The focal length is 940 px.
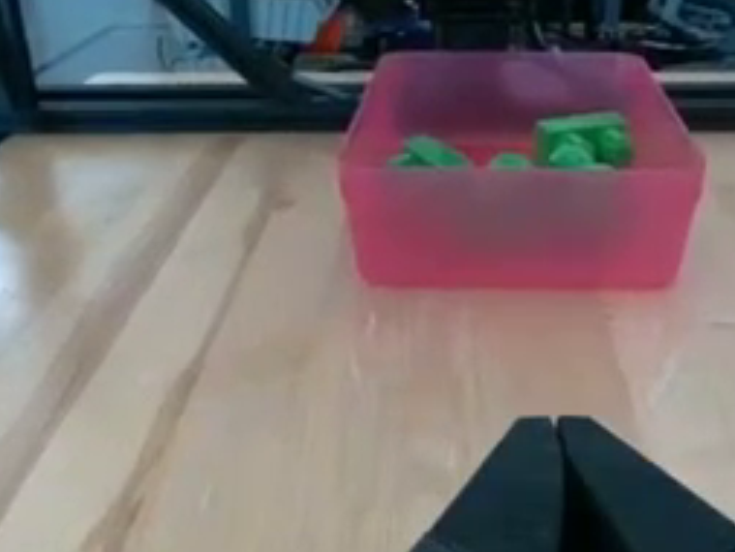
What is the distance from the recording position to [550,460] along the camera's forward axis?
0.292 feet

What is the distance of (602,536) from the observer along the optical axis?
0.252ft

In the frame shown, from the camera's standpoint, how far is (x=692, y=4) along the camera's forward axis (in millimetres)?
3515

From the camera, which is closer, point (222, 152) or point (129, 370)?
point (129, 370)

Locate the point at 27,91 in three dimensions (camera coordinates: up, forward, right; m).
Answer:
(0.141, 0.751, -0.257)

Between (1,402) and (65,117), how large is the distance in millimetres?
393

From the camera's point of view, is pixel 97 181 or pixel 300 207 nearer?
pixel 300 207

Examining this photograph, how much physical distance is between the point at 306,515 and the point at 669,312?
0.714 feet

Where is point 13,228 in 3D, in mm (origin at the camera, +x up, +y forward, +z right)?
(28, 586, -210)

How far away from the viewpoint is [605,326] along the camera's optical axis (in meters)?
0.442

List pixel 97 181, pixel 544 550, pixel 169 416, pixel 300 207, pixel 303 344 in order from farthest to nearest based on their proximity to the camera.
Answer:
1. pixel 97 181
2. pixel 300 207
3. pixel 303 344
4. pixel 169 416
5. pixel 544 550

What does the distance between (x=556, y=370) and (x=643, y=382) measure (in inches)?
1.51

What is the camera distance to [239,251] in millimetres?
540

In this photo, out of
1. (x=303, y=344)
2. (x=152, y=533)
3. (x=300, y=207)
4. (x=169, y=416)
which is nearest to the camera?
(x=152, y=533)

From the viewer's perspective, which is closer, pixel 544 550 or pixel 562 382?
pixel 544 550

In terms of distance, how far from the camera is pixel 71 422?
0.393m

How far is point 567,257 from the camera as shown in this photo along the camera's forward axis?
46.6cm

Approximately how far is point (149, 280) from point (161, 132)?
0.859ft

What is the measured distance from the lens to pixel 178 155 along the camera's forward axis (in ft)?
2.275

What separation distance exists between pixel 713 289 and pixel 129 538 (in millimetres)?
308

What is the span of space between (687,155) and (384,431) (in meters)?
0.224

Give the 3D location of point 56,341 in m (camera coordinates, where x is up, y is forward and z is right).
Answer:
(-0.031, 0.457, -0.144)

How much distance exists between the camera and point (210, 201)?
1.993 ft
